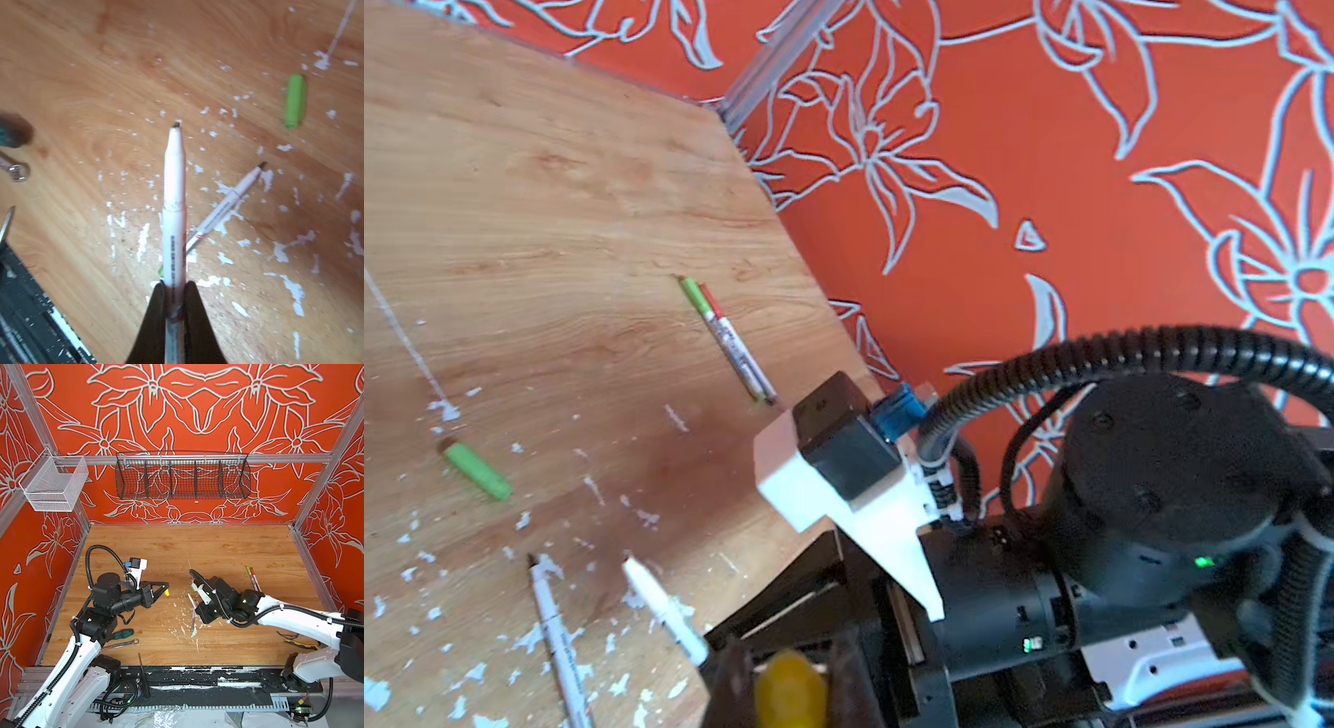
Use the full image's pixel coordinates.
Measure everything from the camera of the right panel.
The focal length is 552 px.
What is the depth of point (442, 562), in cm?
29.3
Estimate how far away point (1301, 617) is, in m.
0.178
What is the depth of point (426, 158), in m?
0.420
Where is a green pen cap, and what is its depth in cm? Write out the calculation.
Location: (478, 471)
Opposite edges: (442, 441), (509, 497)
Span in the image = √((509 - 442)² + (497 - 441)²) = 87 px
Physical span ≈ 5.1 cm
Depth = focal length × physical span / span in the image = 552 × 5.1 / 87 = 32.4 cm
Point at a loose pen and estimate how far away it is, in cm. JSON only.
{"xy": [572, 692], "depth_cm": 29.8}
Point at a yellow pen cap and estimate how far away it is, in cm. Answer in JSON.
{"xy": [789, 721], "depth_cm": 7.5}
